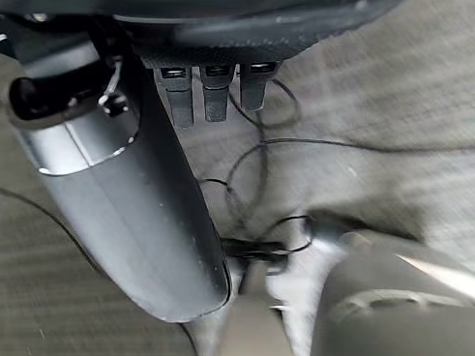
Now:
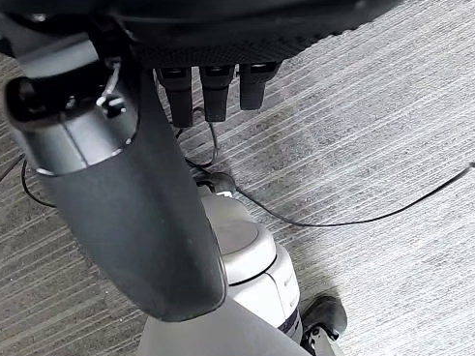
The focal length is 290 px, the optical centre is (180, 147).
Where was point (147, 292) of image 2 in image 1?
on the gripper
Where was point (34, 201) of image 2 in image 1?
hidden
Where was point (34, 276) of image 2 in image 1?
hidden
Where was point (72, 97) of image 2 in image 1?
on the gripper
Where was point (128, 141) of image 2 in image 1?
on the gripper
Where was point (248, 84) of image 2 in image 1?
on the gripper
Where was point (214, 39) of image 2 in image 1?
on the gripper
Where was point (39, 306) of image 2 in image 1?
hidden
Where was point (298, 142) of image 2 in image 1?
[311, 65]
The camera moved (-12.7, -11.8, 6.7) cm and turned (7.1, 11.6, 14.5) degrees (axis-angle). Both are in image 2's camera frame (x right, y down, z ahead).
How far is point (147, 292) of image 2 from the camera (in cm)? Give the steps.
Match in image 1: it moves with the camera, so can't triangulate
Estimated depth ≈ 9.7 cm
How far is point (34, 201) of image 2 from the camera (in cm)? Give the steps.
Match in image 1: hidden, so can't triangulate
Estimated depth ≈ 63.0 cm
